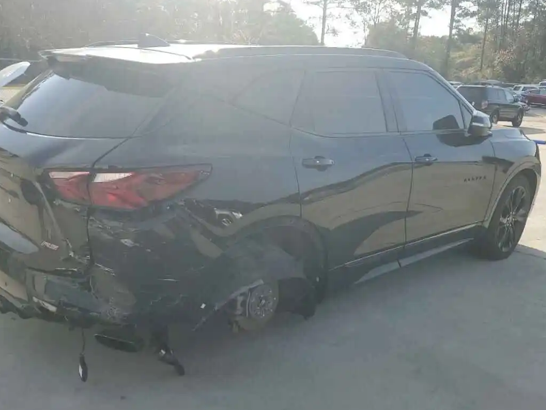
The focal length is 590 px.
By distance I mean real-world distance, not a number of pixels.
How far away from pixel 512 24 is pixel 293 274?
223 ft

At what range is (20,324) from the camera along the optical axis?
3.71m

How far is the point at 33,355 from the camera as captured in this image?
3369mm

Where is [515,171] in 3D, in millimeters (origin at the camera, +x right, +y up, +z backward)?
(2202, 302, -5390)

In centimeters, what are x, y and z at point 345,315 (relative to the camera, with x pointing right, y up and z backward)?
(51, -78, -416)

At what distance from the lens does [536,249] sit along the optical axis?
19.5 ft

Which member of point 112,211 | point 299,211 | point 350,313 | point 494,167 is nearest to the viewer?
point 112,211

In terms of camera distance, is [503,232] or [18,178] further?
[503,232]

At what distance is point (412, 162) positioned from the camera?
13.8ft

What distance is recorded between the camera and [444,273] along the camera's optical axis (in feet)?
16.9

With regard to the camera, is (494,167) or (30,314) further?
(494,167)

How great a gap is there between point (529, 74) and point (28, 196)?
62486 millimetres

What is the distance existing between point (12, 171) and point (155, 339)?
1126mm

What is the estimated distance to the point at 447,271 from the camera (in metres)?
5.23

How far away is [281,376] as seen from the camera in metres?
3.34

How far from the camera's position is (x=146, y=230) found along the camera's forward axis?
8.95 feet

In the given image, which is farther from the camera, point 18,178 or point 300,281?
point 300,281

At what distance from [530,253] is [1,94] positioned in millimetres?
15544

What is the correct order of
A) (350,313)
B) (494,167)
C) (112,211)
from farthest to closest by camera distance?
(494,167) > (350,313) > (112,211)

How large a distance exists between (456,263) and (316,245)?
7.68ft

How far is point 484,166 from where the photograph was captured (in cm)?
498

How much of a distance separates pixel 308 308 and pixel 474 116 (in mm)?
2303

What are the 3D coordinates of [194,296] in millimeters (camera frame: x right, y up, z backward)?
(-395, -458, -2930)
